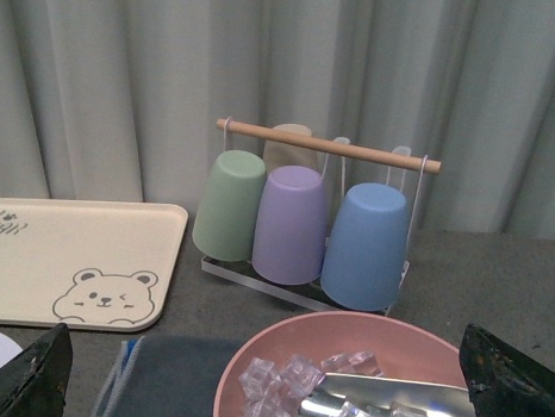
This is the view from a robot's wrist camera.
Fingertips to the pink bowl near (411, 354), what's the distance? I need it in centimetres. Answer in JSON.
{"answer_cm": 31.8}
